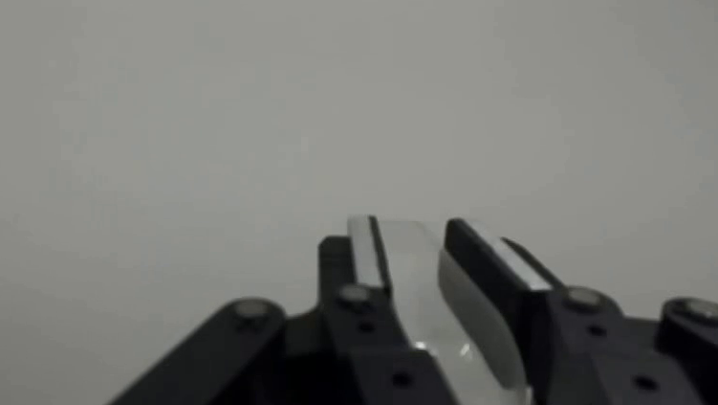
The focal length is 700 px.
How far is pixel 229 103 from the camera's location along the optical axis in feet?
3.151

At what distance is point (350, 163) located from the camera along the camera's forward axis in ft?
3.120

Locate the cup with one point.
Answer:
(420, 280)

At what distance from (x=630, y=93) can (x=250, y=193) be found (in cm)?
59.0

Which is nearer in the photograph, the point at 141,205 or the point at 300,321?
the point at 300,321

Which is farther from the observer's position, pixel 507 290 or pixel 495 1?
pixel 495 1

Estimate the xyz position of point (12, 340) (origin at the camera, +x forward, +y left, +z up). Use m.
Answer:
(0.823, 0.422, -0.169)

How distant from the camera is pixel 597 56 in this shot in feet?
3.612

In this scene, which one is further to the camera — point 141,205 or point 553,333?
point 141,205

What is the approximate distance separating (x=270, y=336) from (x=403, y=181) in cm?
84.8

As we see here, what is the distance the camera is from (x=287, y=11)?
102.3 centimetres

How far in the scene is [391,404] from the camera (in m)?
0.094

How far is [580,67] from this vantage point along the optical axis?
1.088 meters

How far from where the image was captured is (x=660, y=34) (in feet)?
3.726

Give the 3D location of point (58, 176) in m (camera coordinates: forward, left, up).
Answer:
(0.898, 0.399, 0.034)

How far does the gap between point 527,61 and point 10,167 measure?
753 mm

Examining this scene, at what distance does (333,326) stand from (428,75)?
936 millimetres

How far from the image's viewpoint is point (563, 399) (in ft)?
0.356
